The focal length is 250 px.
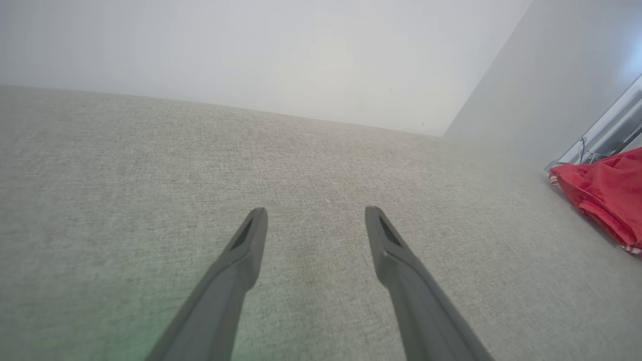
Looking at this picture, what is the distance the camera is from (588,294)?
0.567 ft

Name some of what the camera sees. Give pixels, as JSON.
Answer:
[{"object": "pale wall", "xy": [251, 49]}]

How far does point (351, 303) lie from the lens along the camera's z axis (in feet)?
0.413

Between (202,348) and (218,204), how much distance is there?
10.5cm

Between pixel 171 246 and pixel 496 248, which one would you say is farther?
pixel 496 248

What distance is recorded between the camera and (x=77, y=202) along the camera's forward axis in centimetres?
13.1

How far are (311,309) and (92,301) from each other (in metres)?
0.096

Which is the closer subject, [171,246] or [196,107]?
[171,246]

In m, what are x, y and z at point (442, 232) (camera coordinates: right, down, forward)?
(0.091, 0.045, 0.182)

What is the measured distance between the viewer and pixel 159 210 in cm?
13.9

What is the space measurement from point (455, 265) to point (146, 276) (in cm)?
17.7

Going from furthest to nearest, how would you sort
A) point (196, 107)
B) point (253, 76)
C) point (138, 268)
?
point (253, 76) → point (196, 107) → point (138, 268)

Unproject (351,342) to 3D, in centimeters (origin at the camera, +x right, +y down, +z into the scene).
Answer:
(1.5, 7.9, 11.3)

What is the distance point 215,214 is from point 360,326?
0.324 ft

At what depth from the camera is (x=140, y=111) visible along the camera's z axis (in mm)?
209

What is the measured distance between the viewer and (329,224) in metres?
0.159

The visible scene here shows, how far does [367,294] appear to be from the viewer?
0.131 meters

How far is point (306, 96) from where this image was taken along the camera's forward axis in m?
0.481
